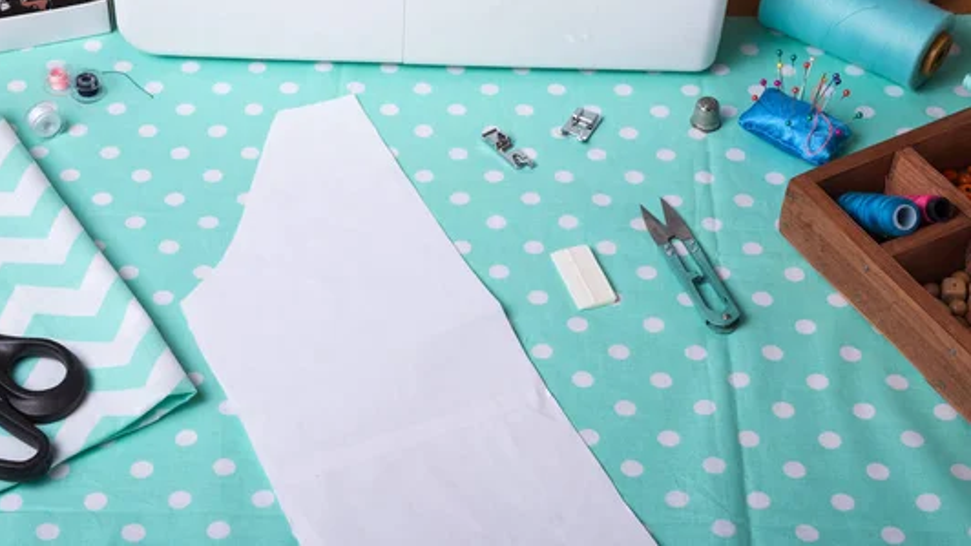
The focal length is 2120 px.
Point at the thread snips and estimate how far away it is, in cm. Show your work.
Location: (694, 271)
Edge pixels: (643, 207), (732, 329)
Apparent size = √((732 - 643)² + (329 - 207)²) = 151 px
Actual size ≈ 8.6 cm
Distance = focal length × actual size / apparent size = 2120 × 8.6 / 151 = 120.7 cm
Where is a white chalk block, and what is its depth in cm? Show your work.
Location: (584, 278)
Edge pixels: (563, 249), (603, 304)
Apparent size = √((603 - 563)² + (304 - 249)²) = 68 px
Actual size ≈ 3.9 cm
Distance = focal length × actual size / apparent size = 2120 × 3.9 / 68 = 121.6 cm
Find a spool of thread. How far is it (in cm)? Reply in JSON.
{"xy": [855, 15], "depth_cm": 131.9}
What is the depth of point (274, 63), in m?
1.34
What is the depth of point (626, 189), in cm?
126.5
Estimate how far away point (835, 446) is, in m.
1.14
